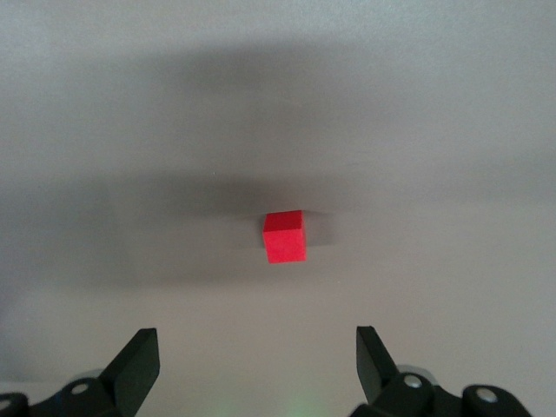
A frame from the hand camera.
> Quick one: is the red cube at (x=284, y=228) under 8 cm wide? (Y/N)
Y.
